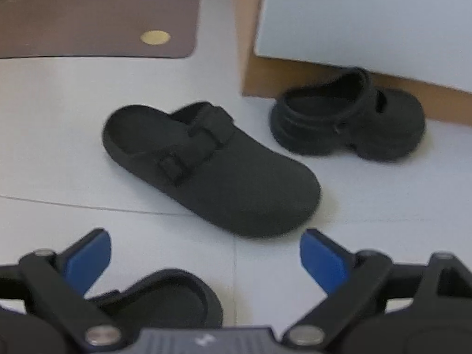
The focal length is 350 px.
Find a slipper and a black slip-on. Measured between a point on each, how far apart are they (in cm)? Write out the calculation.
Slipper: at (193, 153), depth: about 37.6 cm
Black slip-on: at (359, 116), depth: about 44.8 cm
Gap across the image: about 23.2 cm
Depth gap = 44.8 - 37.6 = 7.2 cm
Straight-line distance = sqrt(gap across the image^2 + depth gap^2) = sqrt(23.2^2 + 7.2^2) = 24.3 cm
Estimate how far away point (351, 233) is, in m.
0.410
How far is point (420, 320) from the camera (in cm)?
5.4
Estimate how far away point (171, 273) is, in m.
0.304
